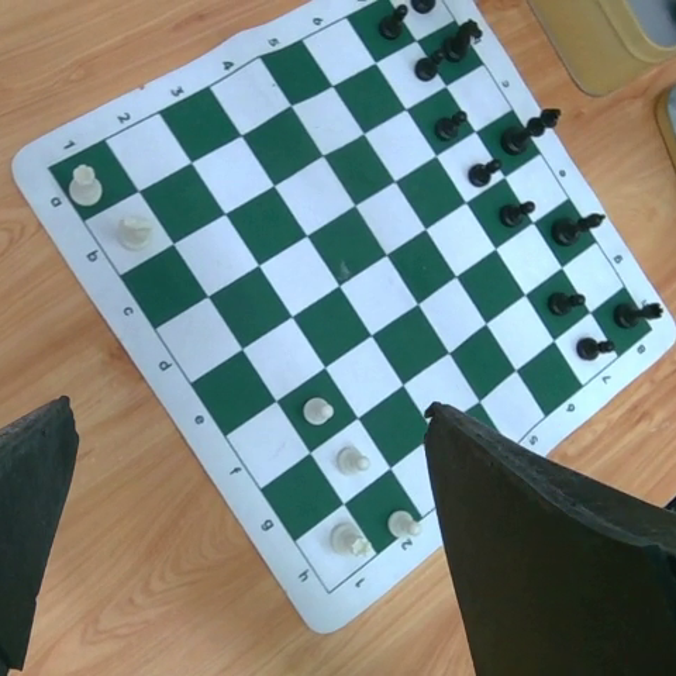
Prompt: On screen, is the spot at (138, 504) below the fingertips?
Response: yes

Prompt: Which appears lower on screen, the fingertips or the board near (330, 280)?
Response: the fingertips

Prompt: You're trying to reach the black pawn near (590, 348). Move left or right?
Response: right

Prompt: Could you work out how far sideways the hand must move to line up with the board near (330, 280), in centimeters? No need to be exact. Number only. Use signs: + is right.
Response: 5

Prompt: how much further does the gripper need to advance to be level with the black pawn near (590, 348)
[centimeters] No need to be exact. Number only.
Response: 18

